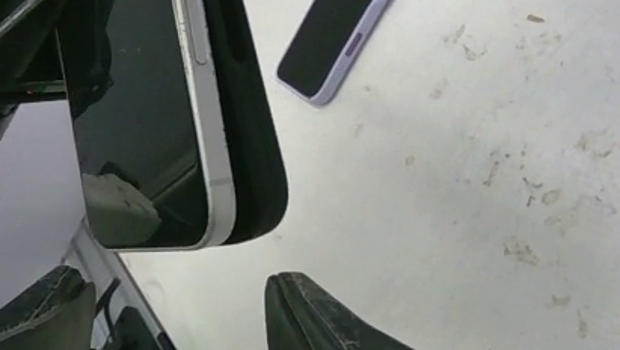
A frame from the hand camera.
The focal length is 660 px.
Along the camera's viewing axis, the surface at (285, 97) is 56.7 centimeters out.
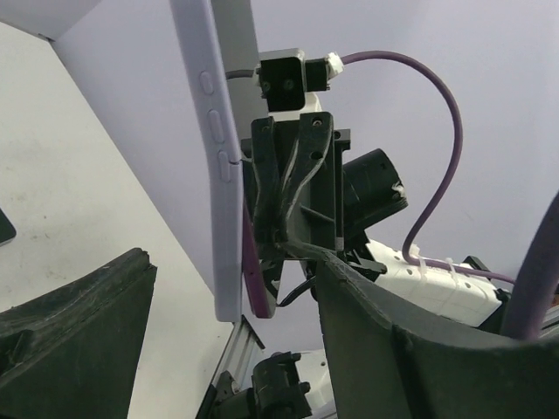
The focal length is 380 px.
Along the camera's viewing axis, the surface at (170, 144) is 79.9 centimeters out.
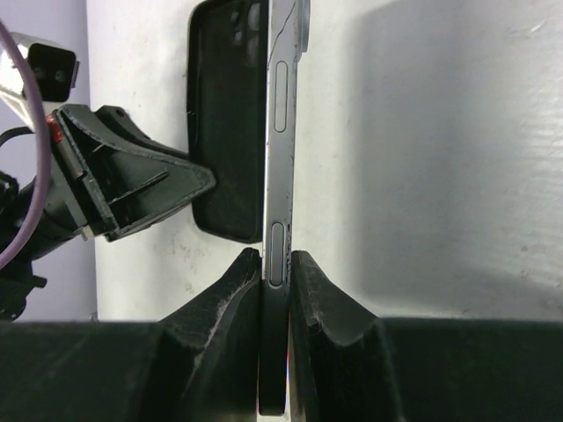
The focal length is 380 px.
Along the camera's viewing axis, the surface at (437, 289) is 15.1 centimeters out.
